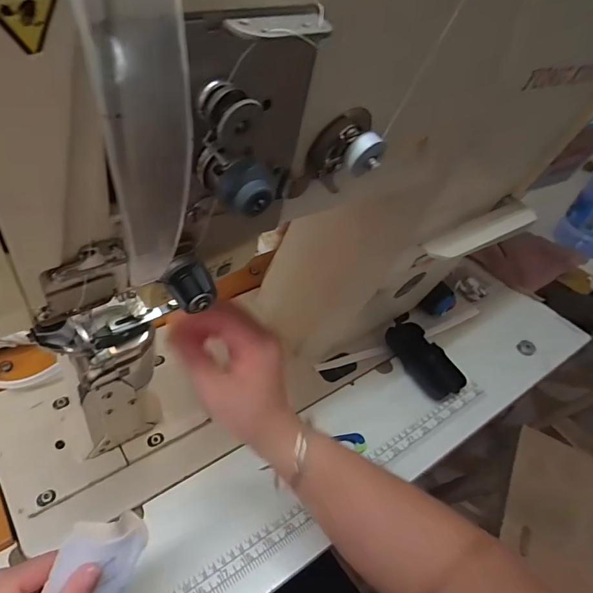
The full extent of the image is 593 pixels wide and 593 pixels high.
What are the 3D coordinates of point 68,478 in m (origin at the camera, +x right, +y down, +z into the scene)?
(-0.224, 0.179, 0.384)

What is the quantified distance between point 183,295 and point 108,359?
143 mm

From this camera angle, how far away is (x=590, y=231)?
790 mm

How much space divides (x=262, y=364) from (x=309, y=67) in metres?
0.19

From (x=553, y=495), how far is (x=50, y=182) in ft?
2.92

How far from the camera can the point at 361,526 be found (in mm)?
345

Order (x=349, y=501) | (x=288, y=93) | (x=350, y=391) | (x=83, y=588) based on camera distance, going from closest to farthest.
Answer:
(x=288, y=93), (x=83, y=588), (x=349, y=501), (x=350, y=391)

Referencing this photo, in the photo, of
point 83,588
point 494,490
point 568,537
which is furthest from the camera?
point 494,490

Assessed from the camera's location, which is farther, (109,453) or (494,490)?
(494,490)

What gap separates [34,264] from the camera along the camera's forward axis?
6.34 inches

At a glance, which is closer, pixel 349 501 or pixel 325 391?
pixel 349 501

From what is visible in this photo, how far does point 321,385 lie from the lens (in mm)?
532

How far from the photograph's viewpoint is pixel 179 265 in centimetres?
19.8

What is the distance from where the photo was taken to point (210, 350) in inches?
12.13

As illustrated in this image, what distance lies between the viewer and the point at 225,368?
306mm

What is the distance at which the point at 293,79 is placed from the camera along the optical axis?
17.1 cm

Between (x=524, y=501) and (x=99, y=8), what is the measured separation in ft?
2.94

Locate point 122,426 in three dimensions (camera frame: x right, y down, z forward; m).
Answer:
(-0.177, 0.133, 0.407)

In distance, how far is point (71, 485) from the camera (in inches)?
14.99

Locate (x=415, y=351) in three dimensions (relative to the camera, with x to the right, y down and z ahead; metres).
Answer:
(0.150, 0.074, 0.576)

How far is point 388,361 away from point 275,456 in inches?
11.93

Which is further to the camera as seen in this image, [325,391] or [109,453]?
[325,391]

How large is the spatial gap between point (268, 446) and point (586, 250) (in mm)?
767
